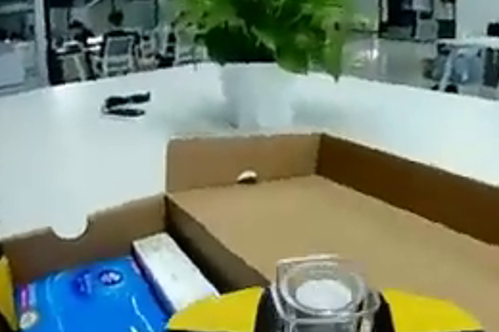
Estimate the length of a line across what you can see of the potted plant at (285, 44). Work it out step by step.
Actual size ≈ 27.3 cm
Edge pixels: (196, 37), (341, 49)
Apparent size = √((341 - 196)² + (49 - 37)²) = 145 px
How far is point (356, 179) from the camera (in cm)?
34.0
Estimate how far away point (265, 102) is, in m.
0.767
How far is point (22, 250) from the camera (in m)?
0.207
